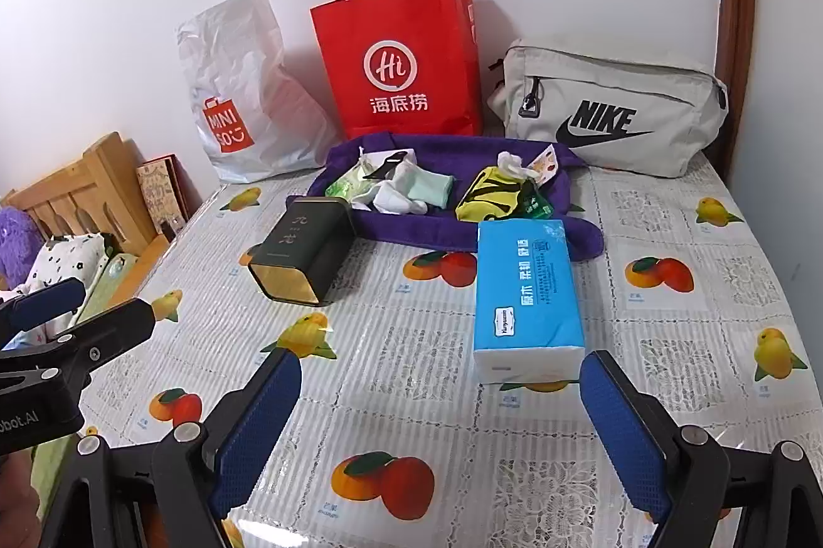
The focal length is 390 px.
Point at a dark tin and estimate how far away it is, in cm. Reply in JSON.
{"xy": [305, 258], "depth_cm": 38.0}
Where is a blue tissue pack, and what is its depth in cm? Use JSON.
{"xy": [527, 293], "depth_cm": 31.1}
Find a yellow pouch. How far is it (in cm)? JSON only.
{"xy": [493, 195], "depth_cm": 46.6}
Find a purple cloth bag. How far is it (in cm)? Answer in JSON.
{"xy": [412, 229], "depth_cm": 45.0}
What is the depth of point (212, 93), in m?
0.498
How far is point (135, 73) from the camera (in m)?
0.665
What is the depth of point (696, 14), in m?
0.495
